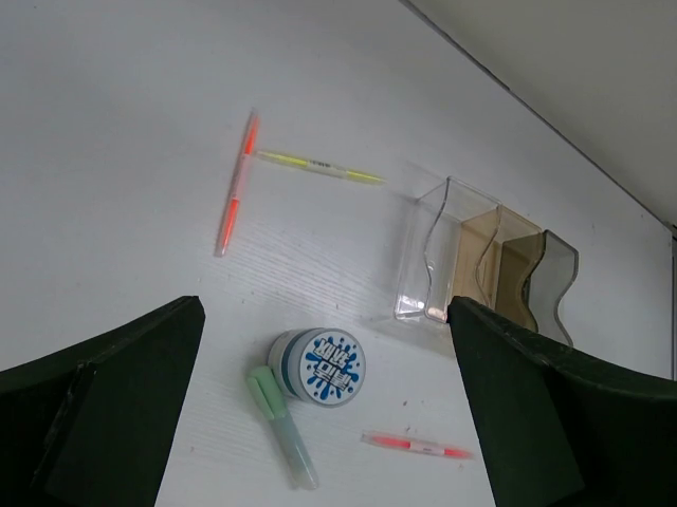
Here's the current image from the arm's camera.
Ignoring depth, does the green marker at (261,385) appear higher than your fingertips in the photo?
No
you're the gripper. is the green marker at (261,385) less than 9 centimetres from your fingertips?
No
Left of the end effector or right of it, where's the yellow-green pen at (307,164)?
left
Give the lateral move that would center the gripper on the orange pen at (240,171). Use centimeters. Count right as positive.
-9.0
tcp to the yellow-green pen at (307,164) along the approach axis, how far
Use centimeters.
27.0
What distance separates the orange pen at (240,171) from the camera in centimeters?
39.7
